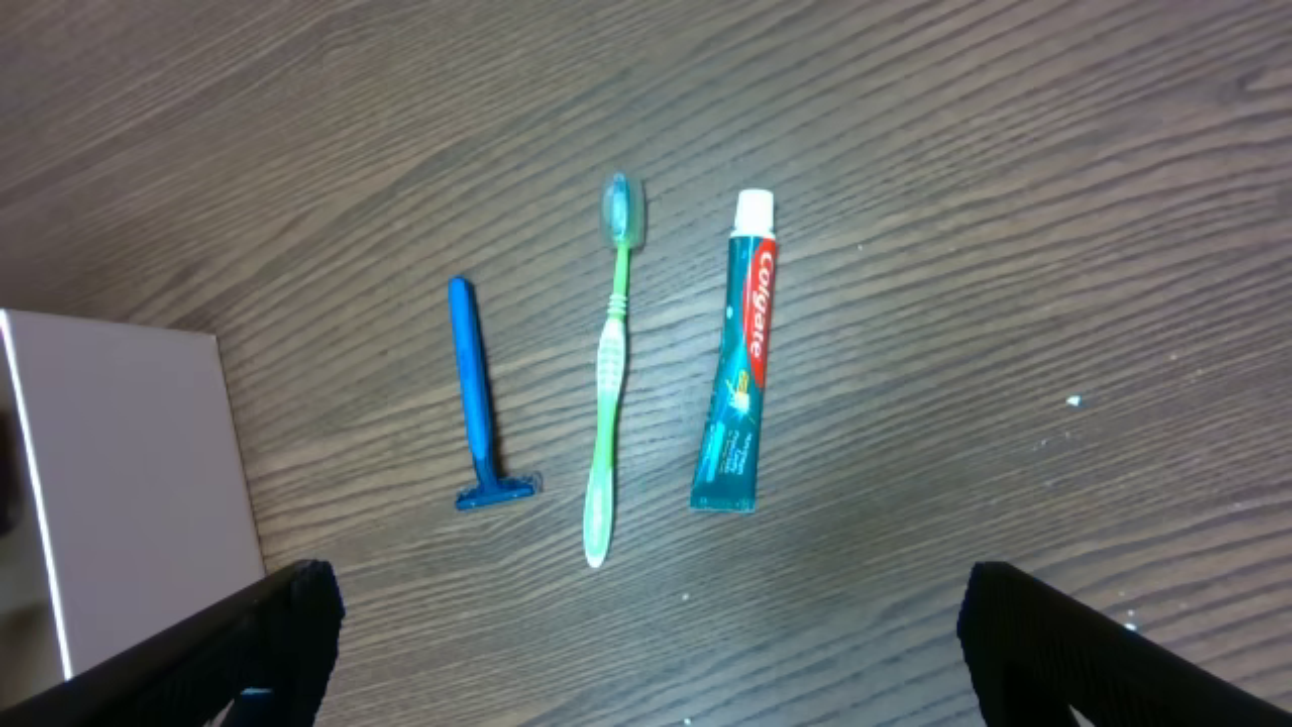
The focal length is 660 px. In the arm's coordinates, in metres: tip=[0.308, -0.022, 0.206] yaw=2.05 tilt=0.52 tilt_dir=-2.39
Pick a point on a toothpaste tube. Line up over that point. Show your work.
Toothpaste tube: pixel (723, 481)
Where the gripper would land: (711, 469)
Error right in the image ≈ 0.005 m
Error up in the image ≈ -0.006 m
Image right, in the arm's axes = (cos(yaw), sin(yaw)) = (cos(2.05), sin(2.05)) = (-0.461, 0.887)
Image up, in the arm's axes = (-sin(yaw), cos(yaw)) = (-0.887, -0.461)
Move = error right × image right + error up × image up = 0.005 × (-0.461, 0.887) + (-0.006) × (-0.887, -0.461) = (0.003, 0.007) m
Goal = tip + move = (0.308, -0.022) + (0.003, 0.007) = (0.311, -0.015) m
Distance to move = √(0.003² + 0.007²) = 0.008 m
Lined up before moving (within 0.02 m)? 0.008 < 0.02, so yes
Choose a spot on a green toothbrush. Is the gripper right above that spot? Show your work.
Green toothbrush: pixel (620, 194)
Where the gripper would land: (711, 469)
Error right in the image ≈ -0.042 m
Error up in the image ≈ 0.128 m
Image right, in the arm's axes = (cos(yaw), sin(yaw)) = (cos(2.05), sin(2.05)) = (-0.461, 0.887)
Image up, in the arm's axes = (-sin(yaw), cos(yaw)) = (-0.887, -0.461)
Move = error right × image right + error up × image up = -0.042 × (-0.461, 0.887) + 0.128 × (-0.887, -0.461) = (-0.094, -0.096) m
Goal = tip + move = (0.308, -0.022) + (-0.094, -0.096) = (0.214, -0.118) m
Distance to move = √((-0.094)² + (-0.096)²) = 0.134 m
Lined up (within 0.02 m)? 0.134 ≥ 0.02, so no
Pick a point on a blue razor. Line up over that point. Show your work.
Blue razor: pixel (495, 491)
Where the gripper would land: (711, 469)
Error right in the image ≈ -0.105 m
Error up in the image ≈ -0.014 m
Image right, in the arm's axes = (cos(yaw), sin(yaw)) = (cos(2.05), sin(2.05)) = (-0.461, 0.887)
Image up, in the arm's axes = (-sin(yaw), cos(yaw)) = (-0.887, -0.461)
Move = error right × image right + error up × image up = -0.105 × (-0.461, 0.887) + (-0.014) × (-0.887, -0.461) = (0.061, -0.087) m
Goal = tip + move = (0.308, -0.022) + (0.061, -0.087) = (0.369, -0.109) m
Distance to move = √(0.061² + (-0.087)²) = 0.106 m
Lined up before moving (within 0.02 m)? 0.106 ≥ 0.02, so no
